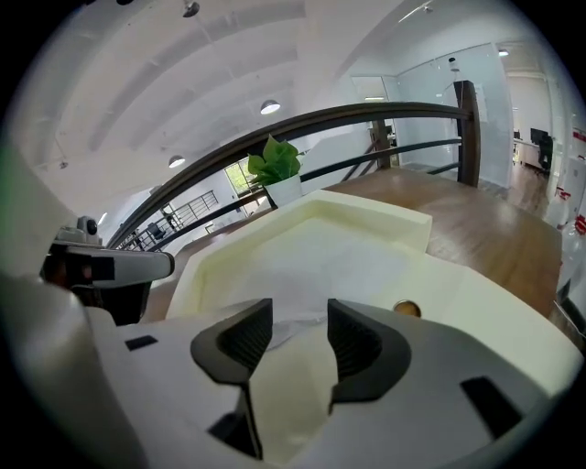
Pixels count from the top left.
> Tell which is farther away: the point at (351, 137) or the point at (245, 316).
[A] the point at (351, 137)
[B] the point at (245, 316)
[A]
> closer one? the point at (320, 238) / the point at (306, 283)
[A] the point at (306, 283)
[B] the point at (320, 238)
[A]
> camera to the point at (343, 334) distance pls
[A] 99 millimetres
[B] 70 millimetres
[C] 140 millimetres
[D] 49 millimetres
[B]
> Tell me how far into the scene the point at (334, 294) sits, measured from the camera.
[A] 147 millimetres
[B] 229 millimetres
[A]
> Work out how far the point at (306, 338) is from the camera's viewpoint.
[A] 65 millimetres
[B] 36 millimetres
[C] 20 millimetres
[D] 117 millimetres
[D]
> What distance separates the point at (320, 238) from the point at (343, 334)?
[A] 368 millimetres
[B] 767 millimetres
[C] 176 millimetres
[D] 85 millimetres
[C]
